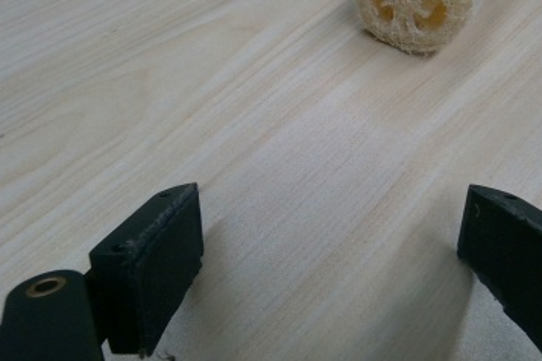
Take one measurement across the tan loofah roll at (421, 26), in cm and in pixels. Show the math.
Actual size: about 3.8 cm
Endpoints: (366, 26), (462, 26)
Size in pixels = 462 - 366 = 96 px
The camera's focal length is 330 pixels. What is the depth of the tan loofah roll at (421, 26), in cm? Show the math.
Depth = focal length * actual size / size in pixels = 330 * 3.8 / 96 = 13.1 cm
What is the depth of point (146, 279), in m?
0.063
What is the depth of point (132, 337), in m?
0.063
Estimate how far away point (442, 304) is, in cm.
9.5
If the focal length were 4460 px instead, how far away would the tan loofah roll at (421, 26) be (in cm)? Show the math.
Depth = focal length * actual size / size in pixels = 4460 * 3.8 / 96 = 176.5 cm
